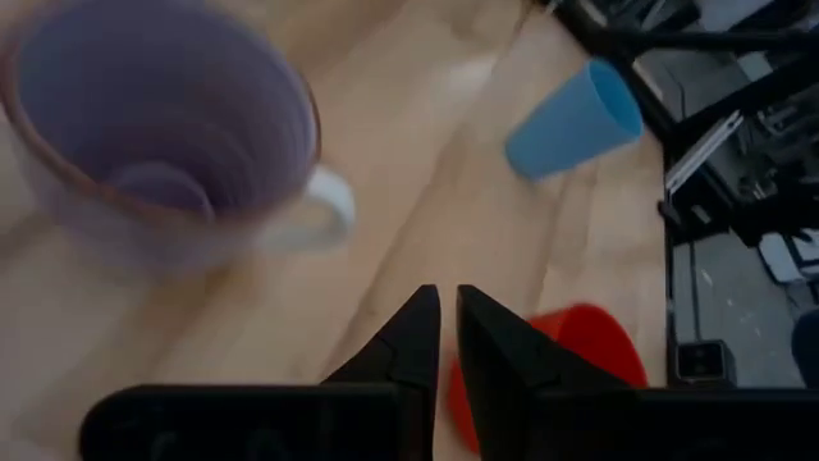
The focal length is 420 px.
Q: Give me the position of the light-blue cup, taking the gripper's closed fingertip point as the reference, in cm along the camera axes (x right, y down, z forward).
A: (12.8, -10.9, 22.3)
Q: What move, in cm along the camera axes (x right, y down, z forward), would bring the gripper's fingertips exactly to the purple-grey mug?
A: (-11.5, -4.5, 9.3)
